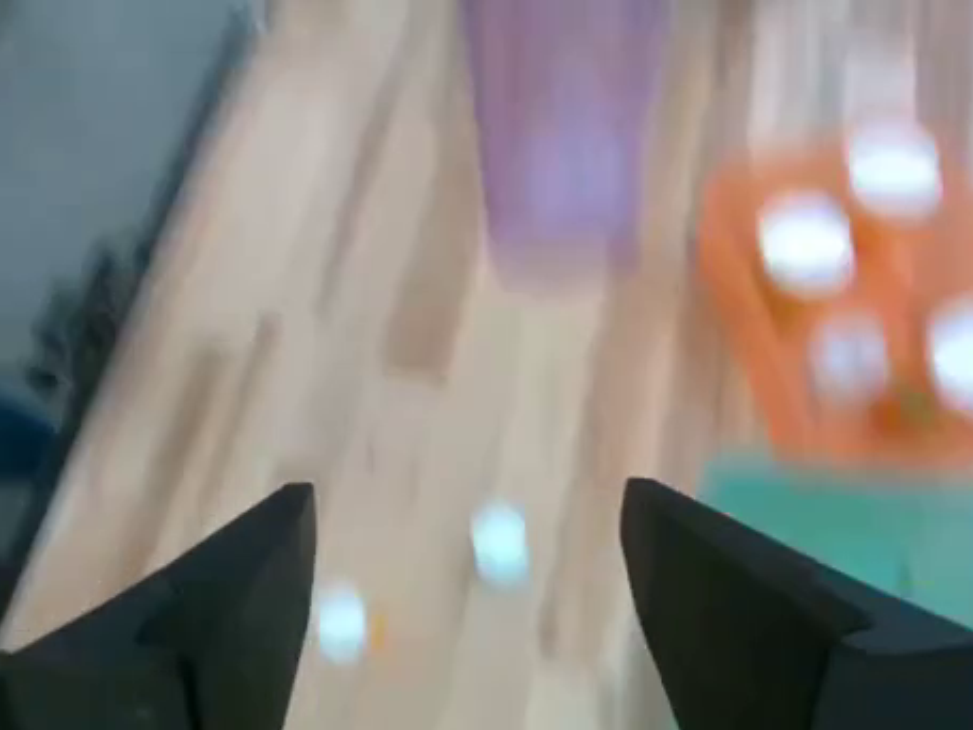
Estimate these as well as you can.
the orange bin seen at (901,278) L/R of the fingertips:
right
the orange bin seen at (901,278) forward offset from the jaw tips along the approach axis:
30.8 cm
